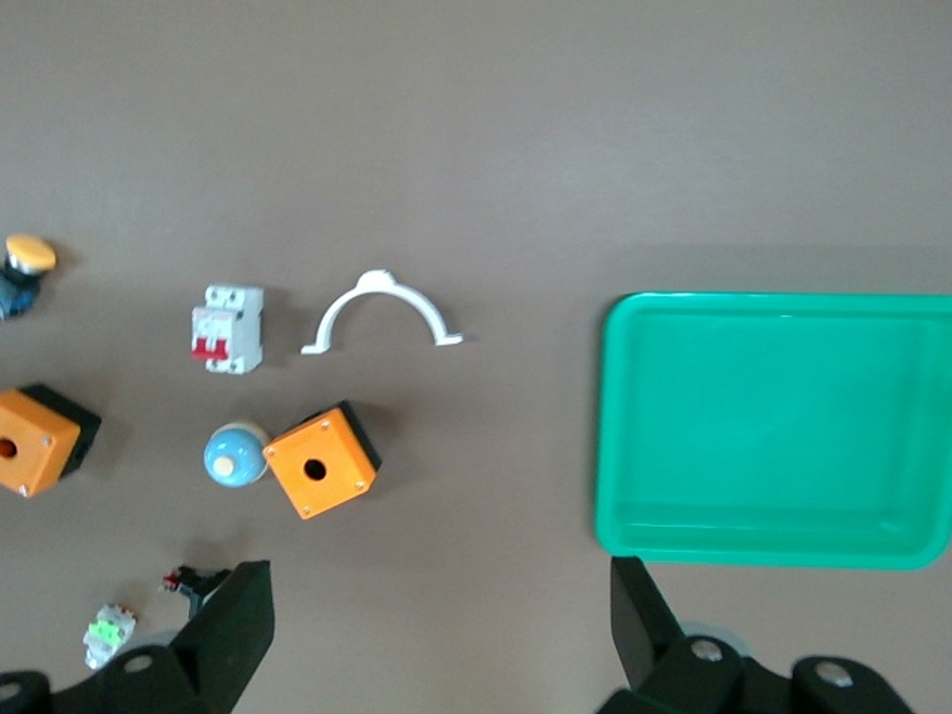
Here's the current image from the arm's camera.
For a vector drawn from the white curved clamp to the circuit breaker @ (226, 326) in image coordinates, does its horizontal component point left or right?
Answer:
left
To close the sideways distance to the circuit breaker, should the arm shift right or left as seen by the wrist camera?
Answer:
left
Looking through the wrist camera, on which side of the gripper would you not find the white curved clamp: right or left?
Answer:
right
